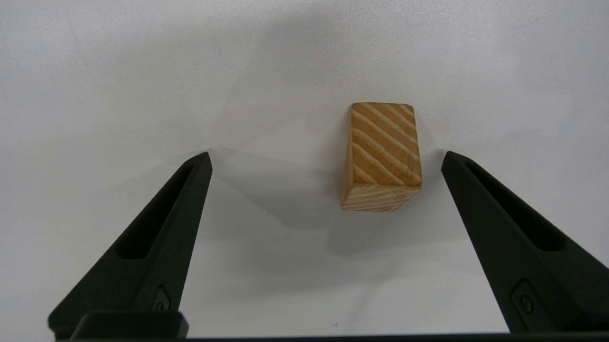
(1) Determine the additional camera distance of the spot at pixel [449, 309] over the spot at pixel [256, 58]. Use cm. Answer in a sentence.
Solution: Depth difference is 4.9 centimeters.
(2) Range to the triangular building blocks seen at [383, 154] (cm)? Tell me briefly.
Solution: Roughly 11.1 centimeters.
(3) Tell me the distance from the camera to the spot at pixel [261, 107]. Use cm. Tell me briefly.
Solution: Approximately 12.2 centimeters.
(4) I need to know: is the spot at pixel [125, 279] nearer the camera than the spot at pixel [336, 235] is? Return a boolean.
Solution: true
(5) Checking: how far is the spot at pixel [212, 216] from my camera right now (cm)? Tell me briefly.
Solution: Looks like 14.0 centimeters.
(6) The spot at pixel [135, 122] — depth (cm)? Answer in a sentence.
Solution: The camera is 12.3 centimeters from the spot at pixel [135, 122].
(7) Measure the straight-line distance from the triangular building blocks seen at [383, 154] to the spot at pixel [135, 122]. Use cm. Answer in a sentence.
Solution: The distance is about 9.8 centimeters.
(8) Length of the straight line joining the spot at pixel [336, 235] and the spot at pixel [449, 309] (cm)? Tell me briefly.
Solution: ~7.9 centimeters
